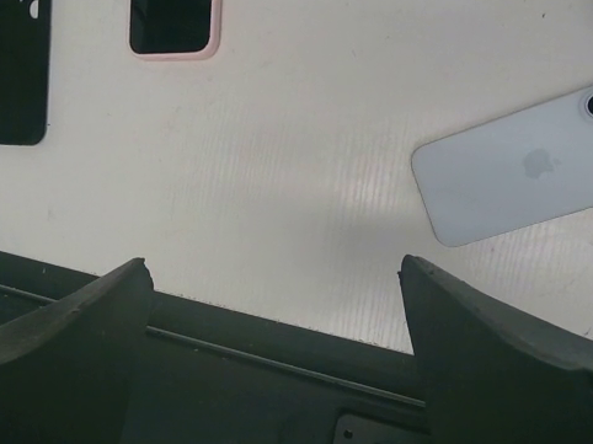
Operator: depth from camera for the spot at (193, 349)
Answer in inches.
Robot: 14.8 inches
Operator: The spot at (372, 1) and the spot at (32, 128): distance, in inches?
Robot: 11.7 inches
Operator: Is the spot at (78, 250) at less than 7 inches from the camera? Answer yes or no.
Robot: no
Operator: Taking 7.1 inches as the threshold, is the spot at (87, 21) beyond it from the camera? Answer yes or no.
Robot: yes
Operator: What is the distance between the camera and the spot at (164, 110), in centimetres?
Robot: 37.1 centimetres
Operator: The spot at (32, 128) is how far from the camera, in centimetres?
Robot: 40.0 centimetres
